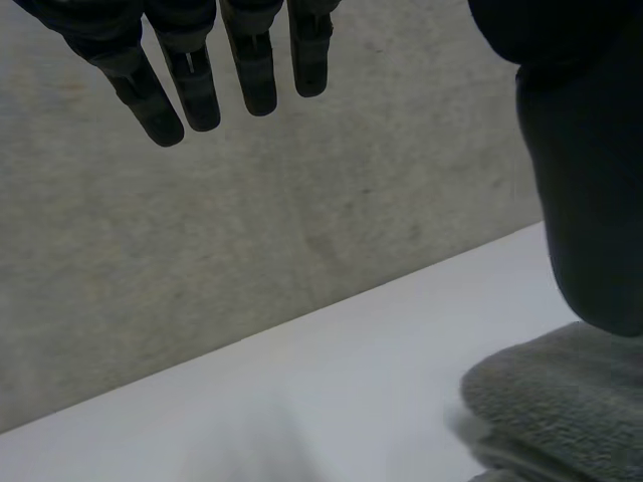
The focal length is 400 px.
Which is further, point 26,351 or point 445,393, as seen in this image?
point 26,351

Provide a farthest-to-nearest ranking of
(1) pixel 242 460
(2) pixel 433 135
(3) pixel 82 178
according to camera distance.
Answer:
(2) pixel 433 135
(3) pixel 82 178
(1) pixel 242 460

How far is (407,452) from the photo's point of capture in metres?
0.30

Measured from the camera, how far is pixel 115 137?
0.55 m

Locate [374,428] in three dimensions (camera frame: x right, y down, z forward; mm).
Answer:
(44, 158, 337)

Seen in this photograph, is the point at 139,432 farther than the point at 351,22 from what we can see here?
No

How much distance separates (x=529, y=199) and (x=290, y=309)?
0.54 meters

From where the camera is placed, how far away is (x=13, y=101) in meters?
0.51

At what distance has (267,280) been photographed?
2.102 feet

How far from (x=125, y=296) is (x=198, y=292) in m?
0.10

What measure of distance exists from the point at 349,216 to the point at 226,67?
304mm

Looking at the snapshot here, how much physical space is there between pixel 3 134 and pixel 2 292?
210mm

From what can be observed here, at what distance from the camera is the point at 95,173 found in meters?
0.55

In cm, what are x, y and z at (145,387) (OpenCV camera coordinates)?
(-24.7, 19.9, 54.6)

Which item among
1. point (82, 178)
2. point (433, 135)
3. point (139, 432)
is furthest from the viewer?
point (433, 135)

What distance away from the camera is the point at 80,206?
546 mm

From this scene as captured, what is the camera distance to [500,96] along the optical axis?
0.76 metres

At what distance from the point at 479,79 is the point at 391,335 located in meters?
0.54

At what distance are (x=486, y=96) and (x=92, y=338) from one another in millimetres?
794

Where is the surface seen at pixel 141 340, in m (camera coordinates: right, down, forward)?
(-0.270, 0.144, 0.583)

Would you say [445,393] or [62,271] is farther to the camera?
[62,271]

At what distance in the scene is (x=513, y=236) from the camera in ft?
2.54

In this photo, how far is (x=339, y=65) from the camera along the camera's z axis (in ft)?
2.14
